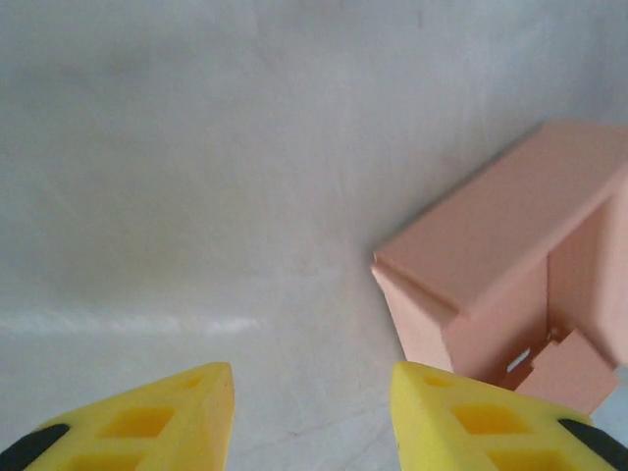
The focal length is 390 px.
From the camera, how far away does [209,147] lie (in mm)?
103

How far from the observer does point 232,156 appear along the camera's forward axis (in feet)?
0.35

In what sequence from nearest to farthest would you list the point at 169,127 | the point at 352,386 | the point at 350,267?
the point at 169,127, the point at 350,267, the point at 352,386

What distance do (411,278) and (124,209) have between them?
89 mm

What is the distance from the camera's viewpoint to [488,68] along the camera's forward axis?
0.452ft

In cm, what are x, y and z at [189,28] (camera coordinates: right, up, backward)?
(-2.8, 4.9, -9.0)

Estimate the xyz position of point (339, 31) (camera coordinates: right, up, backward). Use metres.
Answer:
(0.009, 0.057, -0.107)

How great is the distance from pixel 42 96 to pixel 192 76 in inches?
1.28

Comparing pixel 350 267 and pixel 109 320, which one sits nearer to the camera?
pixel 109 320

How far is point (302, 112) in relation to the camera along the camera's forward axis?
0.11 meters

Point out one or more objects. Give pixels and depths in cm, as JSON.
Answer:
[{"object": "box", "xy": [511, 235], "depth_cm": 12.4}]

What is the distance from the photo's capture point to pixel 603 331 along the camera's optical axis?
0.666 ft

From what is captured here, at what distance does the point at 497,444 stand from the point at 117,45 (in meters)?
0.10

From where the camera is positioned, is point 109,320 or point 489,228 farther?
point 489,228

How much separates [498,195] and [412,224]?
32 mm

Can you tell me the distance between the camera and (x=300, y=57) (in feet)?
0.34

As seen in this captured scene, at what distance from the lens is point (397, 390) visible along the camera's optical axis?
0.280 feet

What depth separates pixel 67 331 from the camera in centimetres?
10.3
